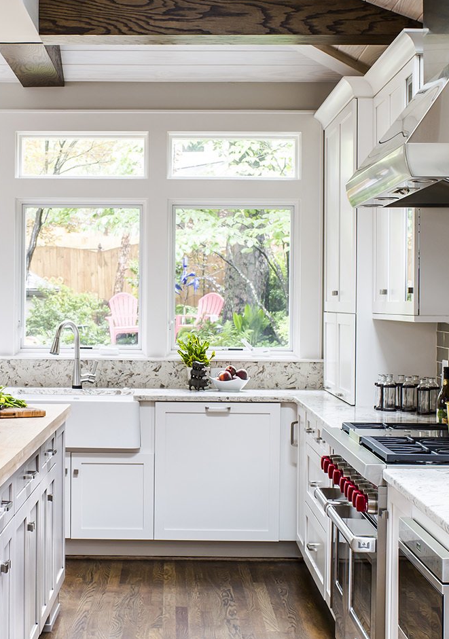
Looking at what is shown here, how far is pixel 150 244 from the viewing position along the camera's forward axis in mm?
5684

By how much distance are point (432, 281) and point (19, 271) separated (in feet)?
9.06

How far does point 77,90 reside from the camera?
5647 mm

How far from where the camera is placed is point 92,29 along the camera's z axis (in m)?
3.97

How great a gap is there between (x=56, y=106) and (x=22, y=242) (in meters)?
0.87

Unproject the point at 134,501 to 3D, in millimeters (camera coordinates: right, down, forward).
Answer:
(-501, 997, 5149)

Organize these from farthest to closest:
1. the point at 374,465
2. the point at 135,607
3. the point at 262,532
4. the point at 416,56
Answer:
the point at 262,532, the point at 135,607, the point at 416,56, the point at 374,465

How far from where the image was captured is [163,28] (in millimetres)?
3989

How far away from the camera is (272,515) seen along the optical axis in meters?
5.22

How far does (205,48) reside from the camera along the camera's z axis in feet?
17.7

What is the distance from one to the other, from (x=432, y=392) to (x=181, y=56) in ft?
8.09

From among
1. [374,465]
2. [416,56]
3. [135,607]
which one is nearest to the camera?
[374,465]

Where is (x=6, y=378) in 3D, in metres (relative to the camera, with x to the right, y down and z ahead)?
(-1.33, 0.36, 5.62)

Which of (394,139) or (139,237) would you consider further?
(139,237)

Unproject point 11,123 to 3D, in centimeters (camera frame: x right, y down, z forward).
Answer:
(-131, -121, 562)

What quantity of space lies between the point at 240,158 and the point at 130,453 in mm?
1956

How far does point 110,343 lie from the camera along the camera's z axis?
5.75 metres

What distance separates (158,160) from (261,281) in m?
0.98

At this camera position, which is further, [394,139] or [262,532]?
[262,532]

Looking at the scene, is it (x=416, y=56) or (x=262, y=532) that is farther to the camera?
(x=262, y=532)

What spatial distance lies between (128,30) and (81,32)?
0.21 meters

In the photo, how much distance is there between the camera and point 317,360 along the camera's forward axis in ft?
18.7

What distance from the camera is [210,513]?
5195 mm
